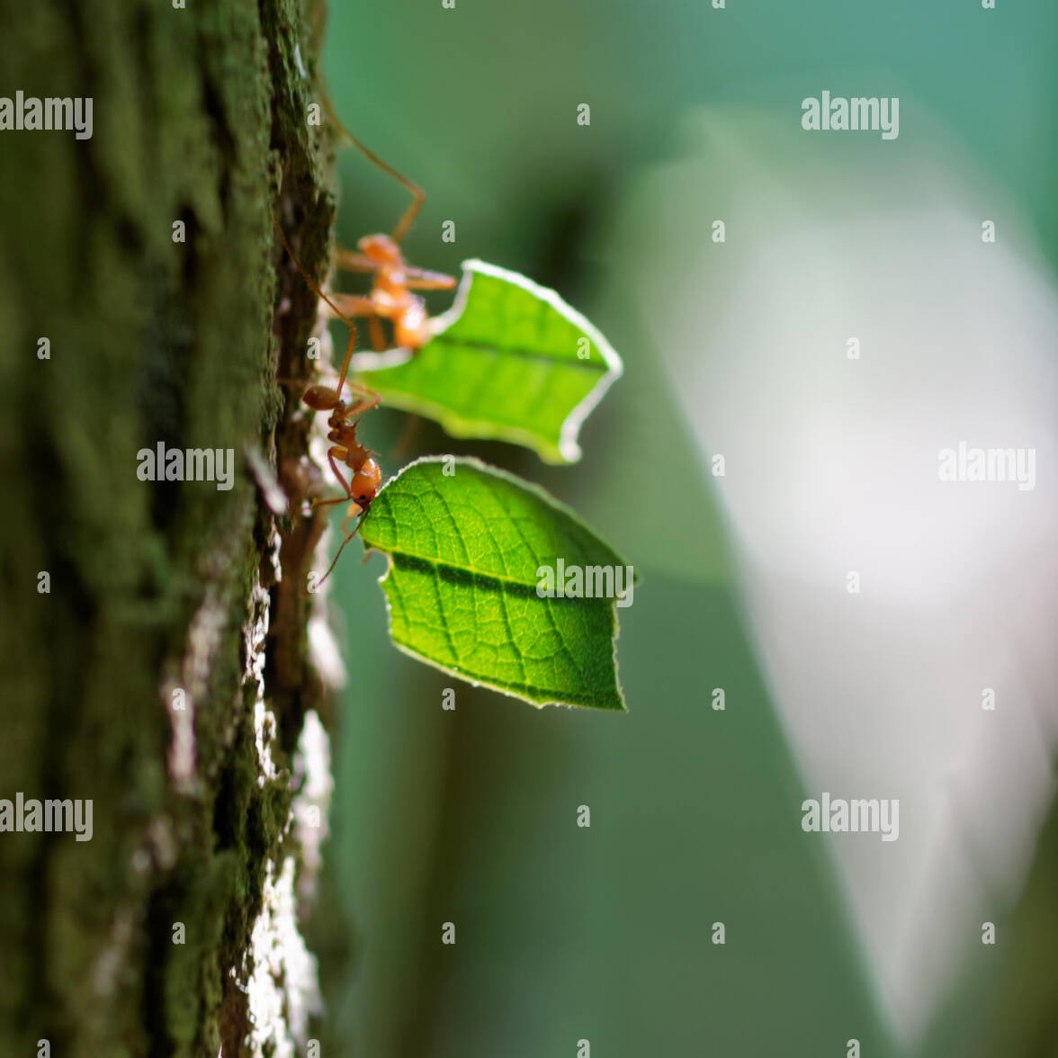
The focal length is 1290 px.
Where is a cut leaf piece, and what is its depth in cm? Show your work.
Pixel: (498, 584)
Endpoints: (385, 487), (623, 699)
Apparent size = sqrt((623 - 385)**2 + (699 - 487)**2) = 319 px
True size ~ 1.7 cm
Distance = focal length * true size / apparent size = 1290 * 1.7 / 319 = 6.9 cm
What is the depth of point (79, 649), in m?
0.053
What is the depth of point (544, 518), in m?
0.066
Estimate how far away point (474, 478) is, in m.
0.068
